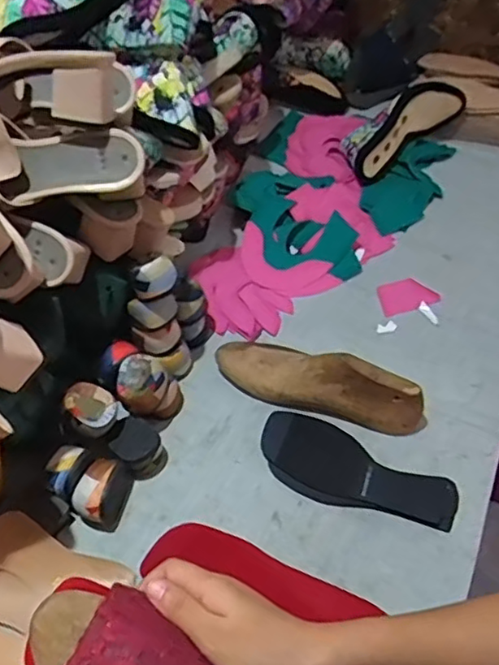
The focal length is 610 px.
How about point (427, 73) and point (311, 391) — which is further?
point (427, 73)

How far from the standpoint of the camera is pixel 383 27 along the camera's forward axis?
119.0cm

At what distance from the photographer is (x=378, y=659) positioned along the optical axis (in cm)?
36.1

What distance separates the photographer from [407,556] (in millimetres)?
599

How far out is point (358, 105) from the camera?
3.683 ft

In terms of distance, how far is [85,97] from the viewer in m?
0.55

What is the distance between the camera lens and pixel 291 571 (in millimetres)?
571

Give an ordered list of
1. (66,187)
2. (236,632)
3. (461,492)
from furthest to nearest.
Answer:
(461,492)
(66,187)
(236,632)

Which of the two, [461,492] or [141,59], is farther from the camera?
[141,59]

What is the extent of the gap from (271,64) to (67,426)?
0.76 metres

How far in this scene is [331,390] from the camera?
676 millimetres

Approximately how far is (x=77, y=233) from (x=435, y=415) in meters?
0.45

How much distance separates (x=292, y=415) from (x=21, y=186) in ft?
1.23

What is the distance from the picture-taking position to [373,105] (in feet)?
3.60

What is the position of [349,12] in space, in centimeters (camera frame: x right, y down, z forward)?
(18.7, -59.7, 117.4)

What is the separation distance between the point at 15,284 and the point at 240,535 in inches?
12.86

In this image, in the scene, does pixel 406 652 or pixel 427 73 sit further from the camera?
pixel 427 73

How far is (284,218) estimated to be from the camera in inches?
35.08

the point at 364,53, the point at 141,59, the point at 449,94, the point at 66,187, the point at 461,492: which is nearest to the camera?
the point at 66,187

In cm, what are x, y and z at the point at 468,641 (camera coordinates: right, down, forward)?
(13.6, 19.2, 37.2)

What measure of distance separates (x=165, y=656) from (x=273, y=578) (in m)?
0.22

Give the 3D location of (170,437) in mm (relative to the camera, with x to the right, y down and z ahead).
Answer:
(-90, 120, 689)

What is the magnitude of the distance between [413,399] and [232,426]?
204mm
